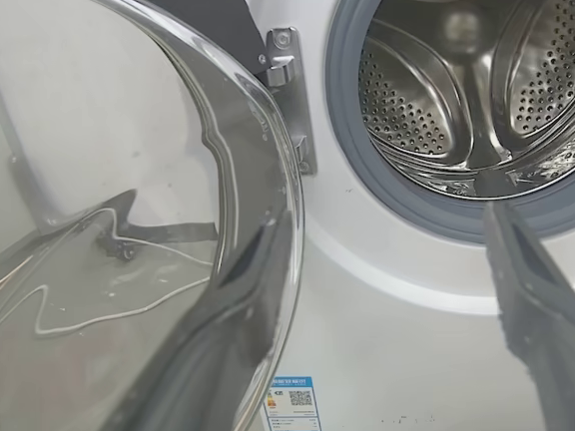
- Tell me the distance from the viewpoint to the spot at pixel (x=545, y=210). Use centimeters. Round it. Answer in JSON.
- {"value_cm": 47}
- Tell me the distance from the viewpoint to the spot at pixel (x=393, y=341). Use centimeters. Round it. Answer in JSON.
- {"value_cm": 56}
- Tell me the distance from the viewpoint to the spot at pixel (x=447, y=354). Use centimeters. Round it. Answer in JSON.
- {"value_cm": 55}
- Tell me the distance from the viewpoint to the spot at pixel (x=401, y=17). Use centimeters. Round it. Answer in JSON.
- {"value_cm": 74}
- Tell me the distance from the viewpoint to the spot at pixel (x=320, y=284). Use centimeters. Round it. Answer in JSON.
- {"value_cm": 54}
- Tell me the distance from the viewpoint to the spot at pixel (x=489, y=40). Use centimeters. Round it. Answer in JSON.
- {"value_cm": 73}
